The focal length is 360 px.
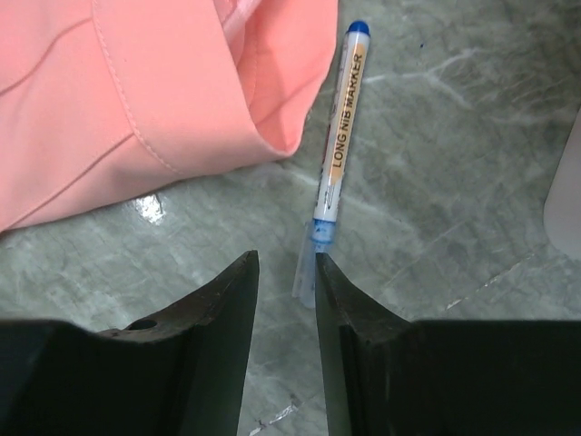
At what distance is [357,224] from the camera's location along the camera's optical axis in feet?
0.590

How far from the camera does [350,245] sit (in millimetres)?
181

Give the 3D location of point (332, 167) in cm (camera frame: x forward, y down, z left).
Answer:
(17.0, -2.3, -1.7)

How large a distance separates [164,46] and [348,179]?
0.100m

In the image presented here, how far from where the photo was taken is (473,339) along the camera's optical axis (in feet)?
0.106

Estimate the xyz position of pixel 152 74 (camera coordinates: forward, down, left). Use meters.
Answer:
(0.112, -0.045, 0.046)

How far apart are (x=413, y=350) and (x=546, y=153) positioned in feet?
0.651

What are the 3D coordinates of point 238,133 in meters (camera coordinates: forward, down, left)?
(0.108, -0.025, 0.018)

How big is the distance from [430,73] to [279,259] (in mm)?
119

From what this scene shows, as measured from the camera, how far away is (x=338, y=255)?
0.181 meters

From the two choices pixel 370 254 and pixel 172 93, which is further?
pixel 370 254

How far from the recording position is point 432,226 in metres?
0.184

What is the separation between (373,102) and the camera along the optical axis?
0.572ft

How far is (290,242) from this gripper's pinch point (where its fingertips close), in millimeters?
29

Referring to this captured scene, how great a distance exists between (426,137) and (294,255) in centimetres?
8.9

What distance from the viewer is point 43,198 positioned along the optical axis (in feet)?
0.469

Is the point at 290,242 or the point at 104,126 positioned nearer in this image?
the point at 104,126

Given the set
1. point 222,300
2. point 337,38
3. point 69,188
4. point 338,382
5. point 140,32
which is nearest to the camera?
point 338,382

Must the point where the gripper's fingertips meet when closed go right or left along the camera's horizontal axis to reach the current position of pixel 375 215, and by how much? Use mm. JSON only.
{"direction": "right", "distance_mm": 44}

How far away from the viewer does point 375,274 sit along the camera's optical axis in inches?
7.23

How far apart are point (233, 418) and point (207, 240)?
88 mm

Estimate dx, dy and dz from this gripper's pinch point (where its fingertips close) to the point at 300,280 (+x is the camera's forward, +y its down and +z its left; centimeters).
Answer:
(3.1, 1.4, -0.7)

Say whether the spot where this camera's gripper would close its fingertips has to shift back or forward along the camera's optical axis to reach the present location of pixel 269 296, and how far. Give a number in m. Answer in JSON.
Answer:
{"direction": "forward", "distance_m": 0.030}

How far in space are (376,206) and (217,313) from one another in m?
0.116

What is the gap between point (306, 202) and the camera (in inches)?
6.95

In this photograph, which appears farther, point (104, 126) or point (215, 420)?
point (104, 126)

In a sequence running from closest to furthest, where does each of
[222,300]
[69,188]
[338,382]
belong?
[338,382] → [222,300] → [69,188]
